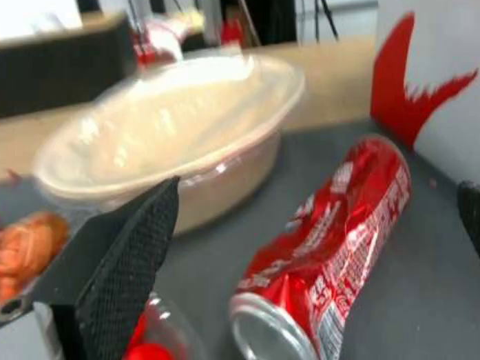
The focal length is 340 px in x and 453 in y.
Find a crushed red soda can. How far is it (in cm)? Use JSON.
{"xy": [301, 283], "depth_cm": 16.2}
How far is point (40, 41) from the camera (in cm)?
43.2
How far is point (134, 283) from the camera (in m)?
0.087
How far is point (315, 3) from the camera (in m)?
2.129
